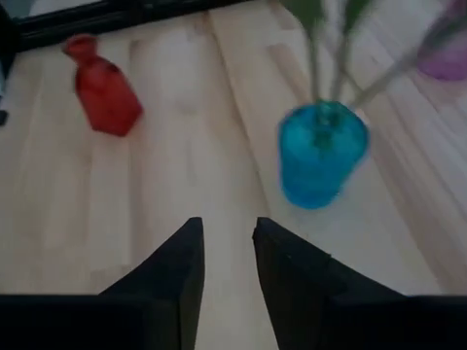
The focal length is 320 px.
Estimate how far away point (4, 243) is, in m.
0.321
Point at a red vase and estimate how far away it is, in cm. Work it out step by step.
Pixel: (103, 92)
Edges: (76, 36), (125, 134)
Size in pixels = sqrt((125 - 76)**2 + (134 - 36)**2) = 110 px
Real size ~ 11.6 cm
Distance from the camera = focal length * real size / size in pixels = 320 * 11.6 / 110 = 33.7 cm
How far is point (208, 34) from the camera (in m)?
0.476
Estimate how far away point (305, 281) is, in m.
0.065
